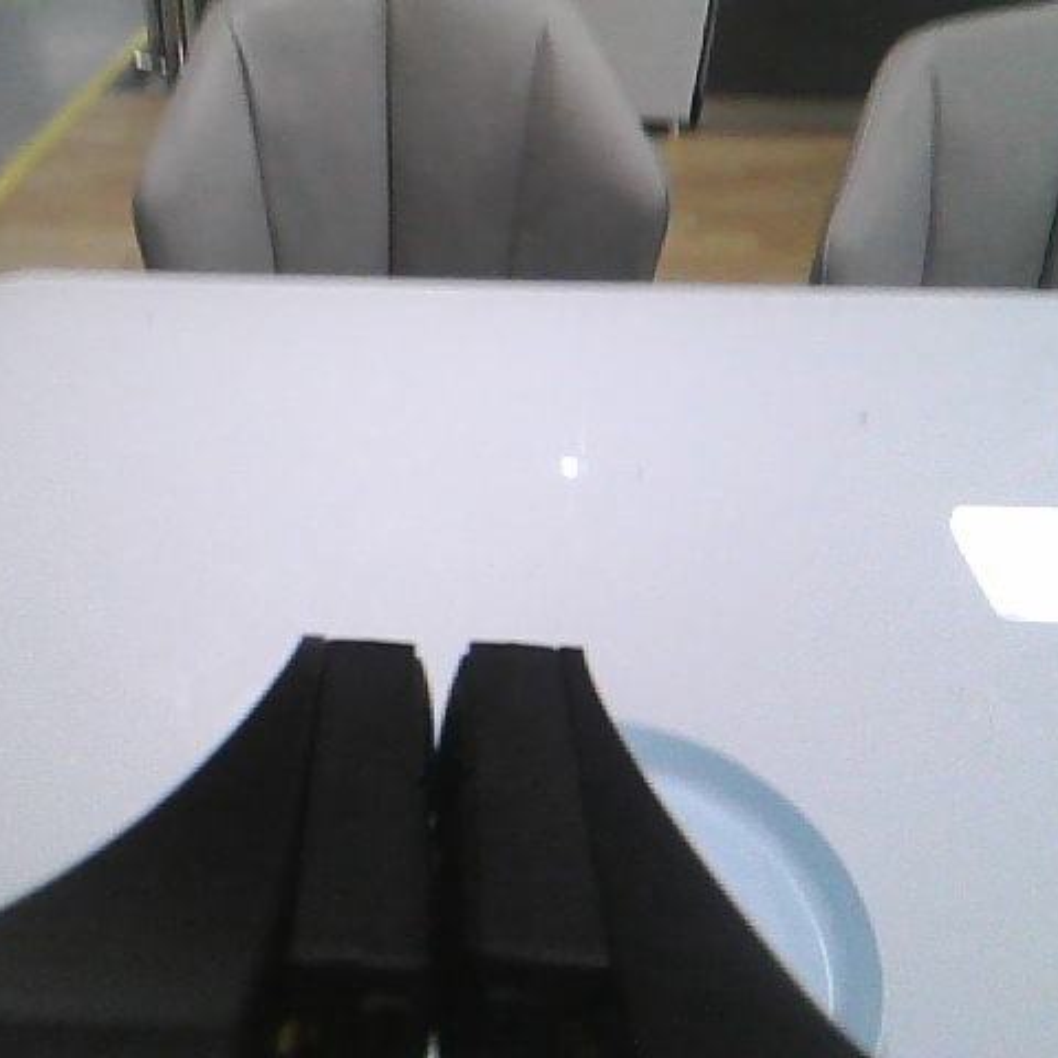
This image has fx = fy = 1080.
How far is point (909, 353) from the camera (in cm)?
76.3
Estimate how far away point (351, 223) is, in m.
1.100
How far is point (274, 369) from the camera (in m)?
0.731
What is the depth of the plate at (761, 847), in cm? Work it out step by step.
Physical size ≈ 12.3 cm
Edges: (682, 739), (880, 1004)
Apparent size = √((880 − 682)² + (1004 − 739)²) = 331 px
Distance = focal length × physical size ÷ apparent size = 1080 × 12.3 ÷ 331 = 40.1 cm
